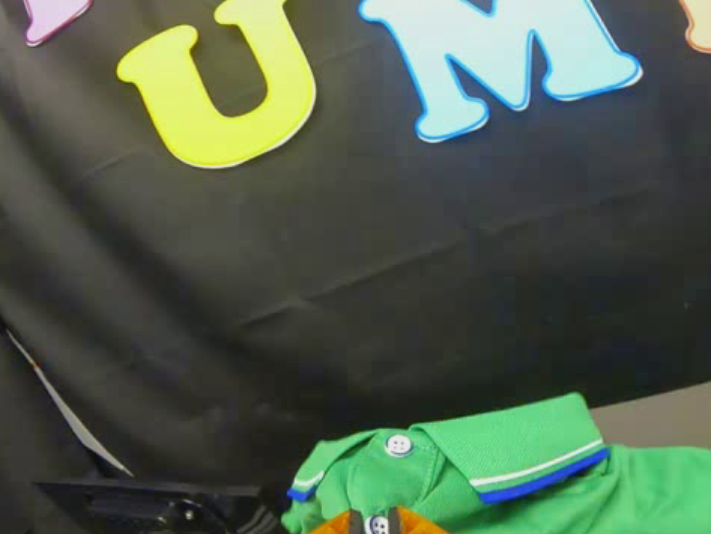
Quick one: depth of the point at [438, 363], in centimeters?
83.6 centimeters
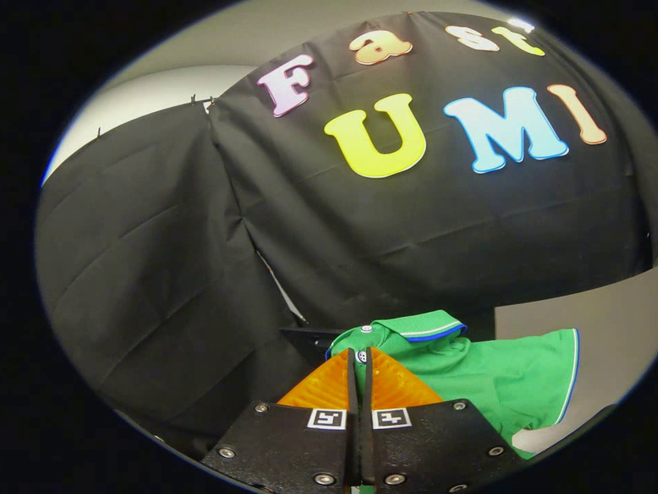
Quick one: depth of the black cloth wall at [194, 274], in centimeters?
73.5 centimeters
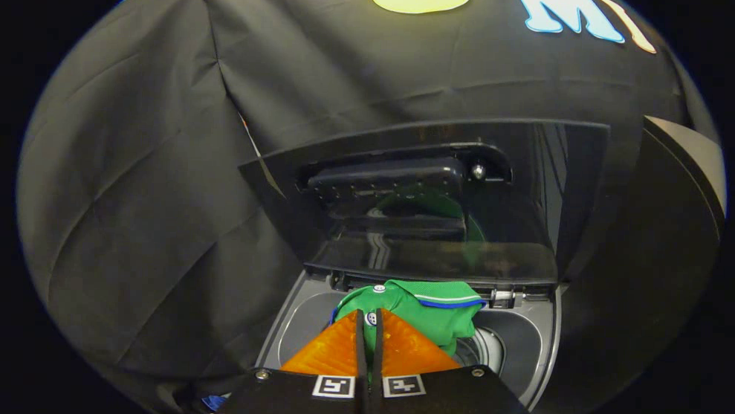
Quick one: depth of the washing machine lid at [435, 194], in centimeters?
20.3 centimeters
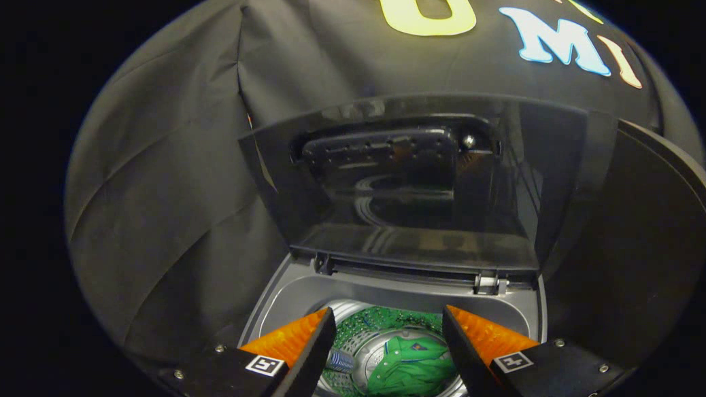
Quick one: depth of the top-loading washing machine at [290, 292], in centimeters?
30.1 centimeters
